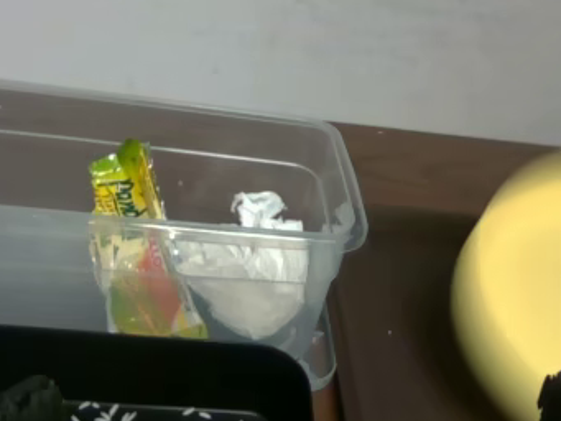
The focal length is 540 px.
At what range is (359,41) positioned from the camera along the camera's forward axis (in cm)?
57.5

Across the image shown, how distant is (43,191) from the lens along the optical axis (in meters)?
0.37

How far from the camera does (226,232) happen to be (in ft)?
0.82

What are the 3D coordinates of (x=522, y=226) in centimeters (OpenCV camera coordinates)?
(14.8, 1.0, 32.0)

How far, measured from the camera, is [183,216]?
39.0 cm

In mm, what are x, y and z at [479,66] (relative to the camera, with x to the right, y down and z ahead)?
(227, -164, 599)

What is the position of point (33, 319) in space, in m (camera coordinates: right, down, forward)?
(-0.129, 0.058, 0.284)

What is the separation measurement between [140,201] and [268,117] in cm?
9.8

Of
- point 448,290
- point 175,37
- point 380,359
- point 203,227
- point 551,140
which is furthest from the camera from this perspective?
point 551,140

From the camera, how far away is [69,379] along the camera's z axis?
263 millimetres

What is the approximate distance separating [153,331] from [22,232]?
87 mm

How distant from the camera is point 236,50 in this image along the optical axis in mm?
569

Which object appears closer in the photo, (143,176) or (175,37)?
(143,176)

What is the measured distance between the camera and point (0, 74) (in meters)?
0.56

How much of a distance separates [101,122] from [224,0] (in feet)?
0.83

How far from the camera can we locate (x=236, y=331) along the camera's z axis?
0.978 ft

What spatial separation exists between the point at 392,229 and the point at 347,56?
0.23 m

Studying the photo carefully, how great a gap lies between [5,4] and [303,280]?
445mm

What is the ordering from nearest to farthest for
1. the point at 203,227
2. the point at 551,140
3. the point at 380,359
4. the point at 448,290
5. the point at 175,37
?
the point at 203,227 → the point at 380,359 → the point at 448,290 → the point at 175,37 → the point at 551,140

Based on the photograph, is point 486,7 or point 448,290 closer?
point 448,290

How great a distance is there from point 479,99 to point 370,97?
132 mm

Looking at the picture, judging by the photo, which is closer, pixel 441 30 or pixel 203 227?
pixel 203 227

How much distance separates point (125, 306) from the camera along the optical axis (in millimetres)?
279
